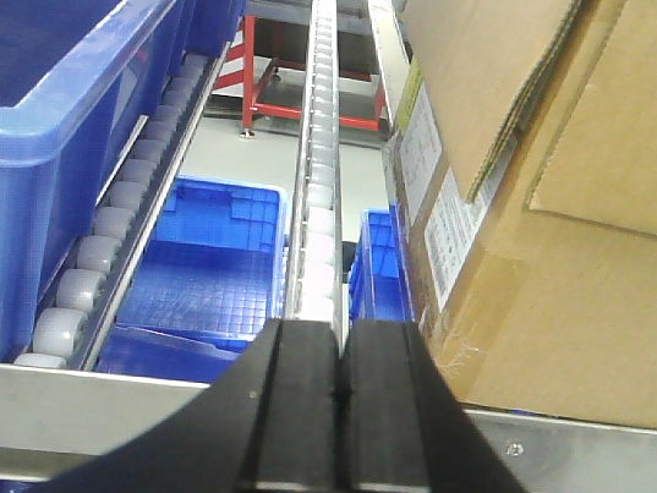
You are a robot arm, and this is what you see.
Where along the depth axis is the spot at pixel <491, 289>, counting from the camera? Answer: 10.1 inches
Of the spot at pixel <326, 348> and the roller track @ <321, 151>, which one is farther from the camera? Answer: the roller track @ <321, 151>
What's the distance to the spot at pixel <141, 418> from the camera position? Answer: 12.3 inches
Given the spot at pixel <519, 469> and the spot at pixel <478, 491>, return the one farther from the camera. Answer: the spot at pixel <519, 469>
Would you say the spot at pixel <432, 125> sits under 39 inches away from the camera? True or false? Answer: true
